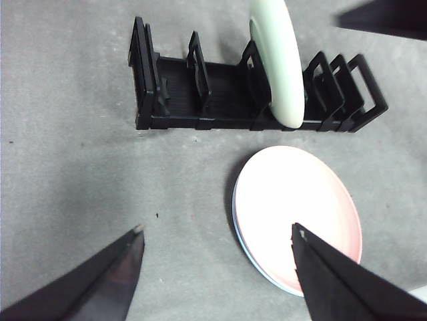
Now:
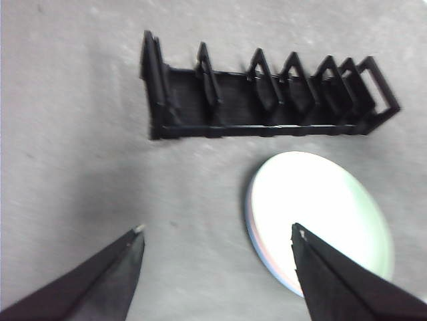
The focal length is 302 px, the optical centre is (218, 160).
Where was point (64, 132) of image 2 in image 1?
[47, 118]
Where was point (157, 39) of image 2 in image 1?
[147, 26]
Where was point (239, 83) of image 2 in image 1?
[230, 75]
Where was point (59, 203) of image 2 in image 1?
[40, 191]
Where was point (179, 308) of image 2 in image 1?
[160, 299]
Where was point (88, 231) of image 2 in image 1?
[70, 220]
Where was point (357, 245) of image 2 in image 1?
[339, 241]
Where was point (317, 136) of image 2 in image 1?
[305, 131]
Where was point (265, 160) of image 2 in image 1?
[253, 153]
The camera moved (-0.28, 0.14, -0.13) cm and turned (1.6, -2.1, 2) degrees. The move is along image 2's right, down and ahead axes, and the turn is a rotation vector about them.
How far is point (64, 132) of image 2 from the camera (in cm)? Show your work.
Match in image 1: (47, 118)
Lens distortion: small
Without the rotation = (47, 118) rotated by (-1.6, 2.1, -2) degrees = (61, 133)
Disparity in x = 61 − 64 = -3 px, too small to triangulate
Estimated depth ≈ 37.6 cm
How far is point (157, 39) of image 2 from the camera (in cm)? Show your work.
Match in image 1: (147, 26)
Lens distortion: small
Without the rotation = (147, 26) rotated by (-1.6, 2.1, -2) degrees = (155, 39)
Disparity in x = 155 − 157 = -2 px, too small to triangulate
Estimated depth ≈ 39.0 cm
